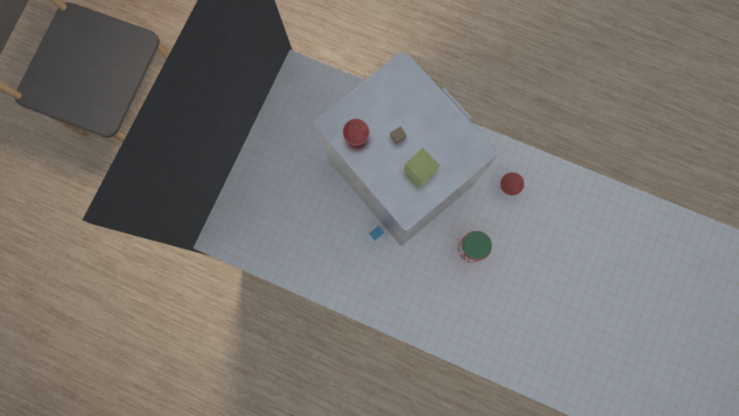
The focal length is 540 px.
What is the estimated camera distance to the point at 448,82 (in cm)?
245.8

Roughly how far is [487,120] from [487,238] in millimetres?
1025

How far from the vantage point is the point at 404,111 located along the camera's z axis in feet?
4.478

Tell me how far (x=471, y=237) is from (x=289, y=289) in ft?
1.848

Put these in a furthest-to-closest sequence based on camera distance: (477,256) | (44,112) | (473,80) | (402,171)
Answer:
(473,80)
(44,112)
(477,256)
(402,171)

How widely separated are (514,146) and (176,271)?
1515 millimetres

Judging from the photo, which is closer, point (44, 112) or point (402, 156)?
point (402, 156)

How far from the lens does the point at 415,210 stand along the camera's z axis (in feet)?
4.331

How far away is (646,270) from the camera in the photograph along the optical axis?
1.618 metres

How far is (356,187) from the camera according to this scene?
154.9 cm

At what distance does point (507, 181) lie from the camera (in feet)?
5.293

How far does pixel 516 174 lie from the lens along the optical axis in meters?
1.620

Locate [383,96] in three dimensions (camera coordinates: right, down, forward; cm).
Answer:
(3.7, -28.2, 137.3)

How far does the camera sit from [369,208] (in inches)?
65.48

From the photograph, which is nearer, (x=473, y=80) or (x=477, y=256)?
(x=477, y=256)

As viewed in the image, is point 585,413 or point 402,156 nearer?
point 402,156

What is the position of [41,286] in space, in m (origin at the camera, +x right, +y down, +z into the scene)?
(-1.422, 0.338, 2.344)

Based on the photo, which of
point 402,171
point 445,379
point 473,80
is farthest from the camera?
point 473,80

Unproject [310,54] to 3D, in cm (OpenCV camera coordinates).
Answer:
(-27.3, -71.1, 249.9)

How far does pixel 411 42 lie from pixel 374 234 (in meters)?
1.217

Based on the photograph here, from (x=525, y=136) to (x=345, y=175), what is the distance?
1.150 meters

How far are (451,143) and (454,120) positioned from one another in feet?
0.200

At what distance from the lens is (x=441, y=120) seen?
1.358 metres
